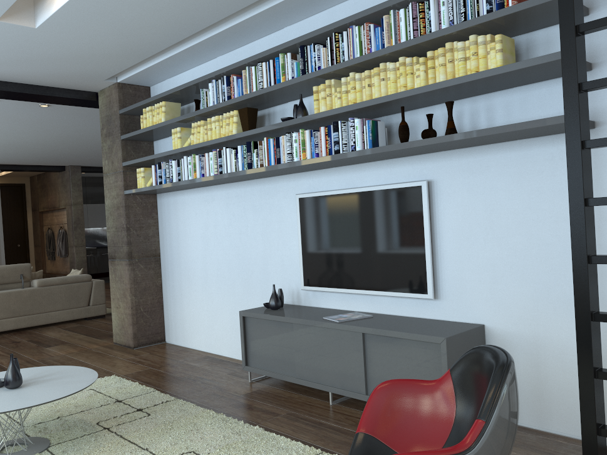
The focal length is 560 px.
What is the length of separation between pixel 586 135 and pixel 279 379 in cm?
312

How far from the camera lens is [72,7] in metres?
4.08

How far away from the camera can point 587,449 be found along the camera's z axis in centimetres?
261

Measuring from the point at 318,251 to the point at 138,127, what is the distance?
9.97 feet

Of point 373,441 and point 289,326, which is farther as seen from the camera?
point 289,326

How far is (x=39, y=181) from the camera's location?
15.0 meters

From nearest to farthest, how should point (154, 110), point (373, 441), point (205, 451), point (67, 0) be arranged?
point (373, 441) → point (205, 451) → point (67, 0) → point (154, 110)

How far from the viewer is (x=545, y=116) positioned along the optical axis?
10.5ft

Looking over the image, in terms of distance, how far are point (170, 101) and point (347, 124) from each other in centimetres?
261

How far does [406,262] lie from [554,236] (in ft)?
3.36

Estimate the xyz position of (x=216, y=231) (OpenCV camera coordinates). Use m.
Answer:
(-0.89, 0.04, 5.65)

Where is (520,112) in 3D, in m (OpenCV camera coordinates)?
(1.30, -0.69, 3.30)

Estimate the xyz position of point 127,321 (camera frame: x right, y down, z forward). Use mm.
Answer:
(-1995, 1065, 6306)

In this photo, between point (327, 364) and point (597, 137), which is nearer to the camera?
point (597, 137)

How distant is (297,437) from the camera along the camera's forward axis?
11.2ft

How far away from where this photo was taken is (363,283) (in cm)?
418

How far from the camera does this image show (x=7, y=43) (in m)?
4.76

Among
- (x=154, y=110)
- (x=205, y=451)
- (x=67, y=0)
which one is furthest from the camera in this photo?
(x=154, y=110)

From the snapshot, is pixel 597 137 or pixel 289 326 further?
pixel 289 326

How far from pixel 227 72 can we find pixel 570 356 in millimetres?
3417

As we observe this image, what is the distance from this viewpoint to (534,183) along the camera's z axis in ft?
10.7

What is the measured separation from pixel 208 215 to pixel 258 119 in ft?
4.01

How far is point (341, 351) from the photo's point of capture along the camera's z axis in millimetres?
3871
